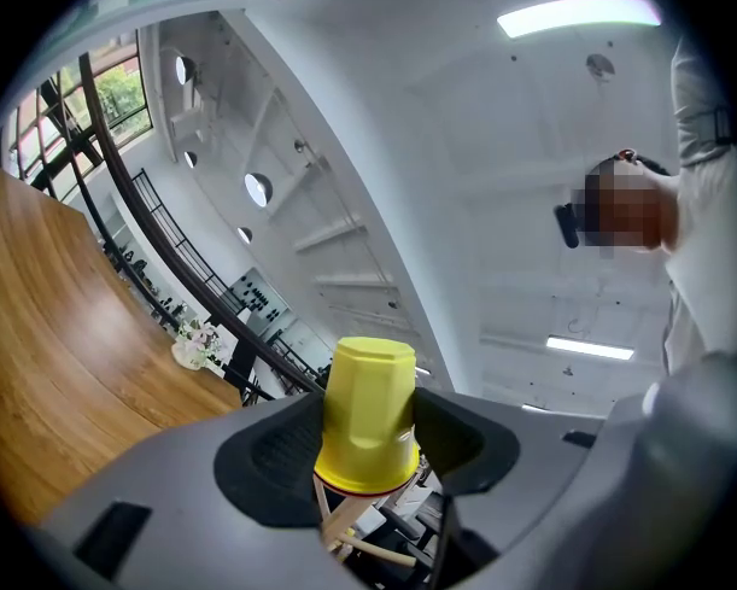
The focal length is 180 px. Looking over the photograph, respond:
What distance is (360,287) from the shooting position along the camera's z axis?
17.115 feet

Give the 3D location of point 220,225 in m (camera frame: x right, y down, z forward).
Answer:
(-4.658, -2.247, 4.584)

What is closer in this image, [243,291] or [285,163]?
[285,163]

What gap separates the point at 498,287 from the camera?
261.5cm

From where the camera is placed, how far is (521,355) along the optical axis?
300.2cm

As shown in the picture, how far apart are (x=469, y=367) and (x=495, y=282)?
1.752 meters

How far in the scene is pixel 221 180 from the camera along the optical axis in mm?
4170

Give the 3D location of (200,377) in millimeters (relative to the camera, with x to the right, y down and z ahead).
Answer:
(-611, 297, 483)

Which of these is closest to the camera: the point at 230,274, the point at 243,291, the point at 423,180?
the point at 423,180

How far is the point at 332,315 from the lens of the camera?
25.937 ft

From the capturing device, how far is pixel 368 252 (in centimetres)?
416.7

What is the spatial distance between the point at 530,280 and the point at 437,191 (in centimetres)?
188.8

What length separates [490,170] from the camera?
5.545 ft

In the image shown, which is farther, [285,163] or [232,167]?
[232,167]

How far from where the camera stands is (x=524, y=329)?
271.8cm

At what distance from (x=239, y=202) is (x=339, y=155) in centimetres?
573.9

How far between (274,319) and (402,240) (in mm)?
7368

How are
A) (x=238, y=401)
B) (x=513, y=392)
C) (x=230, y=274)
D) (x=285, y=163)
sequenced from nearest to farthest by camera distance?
(x=238, y=401) < (x=285, y=163) < (x=513, y=392) < (x=230, y=274)

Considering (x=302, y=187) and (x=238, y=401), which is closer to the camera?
(x=238, y=401)

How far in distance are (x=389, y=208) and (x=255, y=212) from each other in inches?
230.44

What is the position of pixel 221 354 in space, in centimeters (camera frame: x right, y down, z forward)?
(-51.5, 20.6, 51.4)

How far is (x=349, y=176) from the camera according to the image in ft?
3.898

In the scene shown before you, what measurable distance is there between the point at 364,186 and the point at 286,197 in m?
4.075
